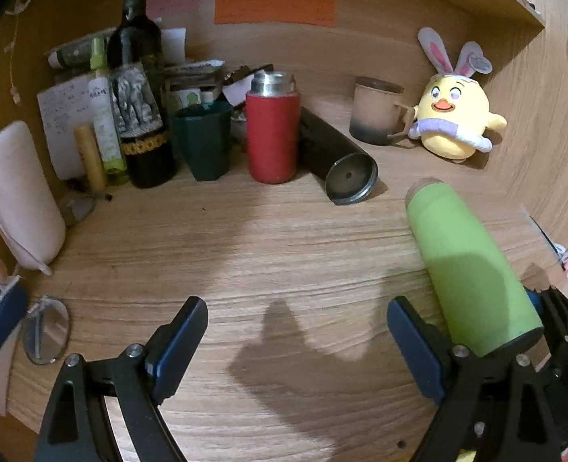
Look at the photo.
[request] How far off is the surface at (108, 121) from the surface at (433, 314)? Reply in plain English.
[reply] Around 0.408 metres, point to point.
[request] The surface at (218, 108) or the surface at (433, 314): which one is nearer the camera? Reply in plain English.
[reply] That's the surface at (433, 314).
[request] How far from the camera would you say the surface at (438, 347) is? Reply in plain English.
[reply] Around 0.064 metres.
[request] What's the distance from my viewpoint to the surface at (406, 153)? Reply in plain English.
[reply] 0.394 metres or so.
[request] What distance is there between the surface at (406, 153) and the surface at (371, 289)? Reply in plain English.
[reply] I'd say 0.323 metres.
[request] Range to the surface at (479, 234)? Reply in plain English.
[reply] The camera is 0.142 metres from the surface at (479, 234).
